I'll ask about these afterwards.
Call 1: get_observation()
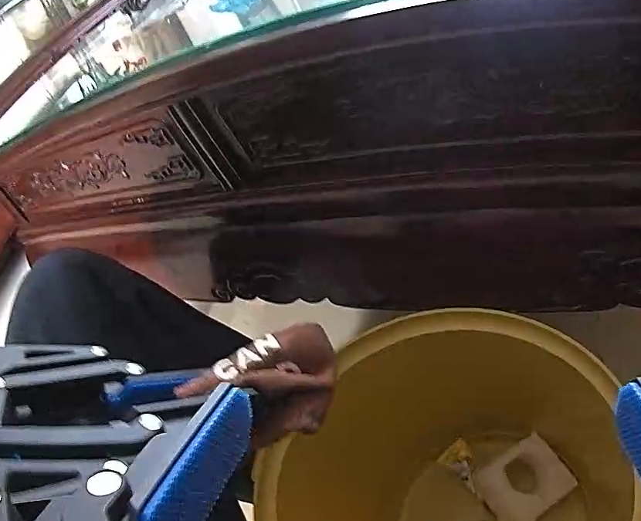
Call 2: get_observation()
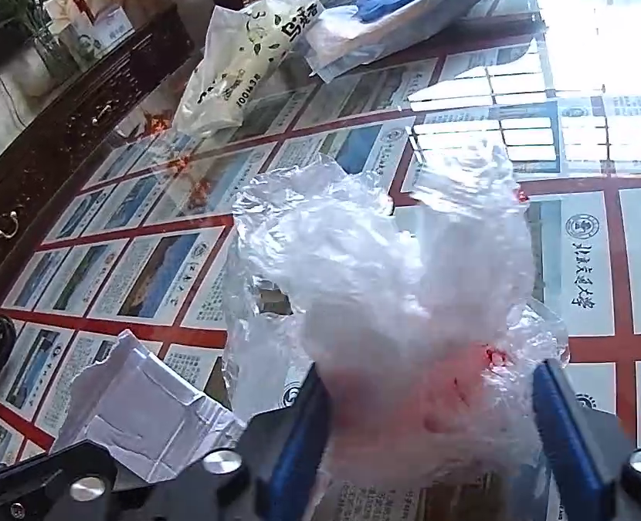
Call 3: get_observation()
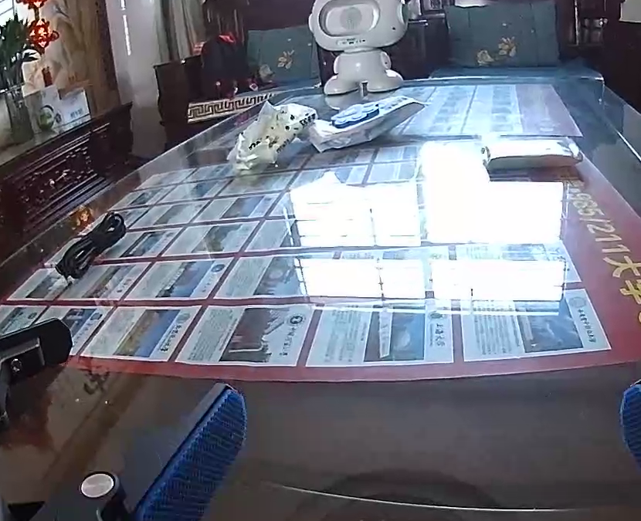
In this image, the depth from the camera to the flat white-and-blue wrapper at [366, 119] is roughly 749 mm.
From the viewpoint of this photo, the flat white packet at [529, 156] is 542 mm away.
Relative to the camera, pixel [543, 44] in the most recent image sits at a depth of 1825 mm.
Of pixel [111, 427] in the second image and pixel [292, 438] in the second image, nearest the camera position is pixel [292, 438] in the second image.
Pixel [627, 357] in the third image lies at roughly 249 mm from the camera.
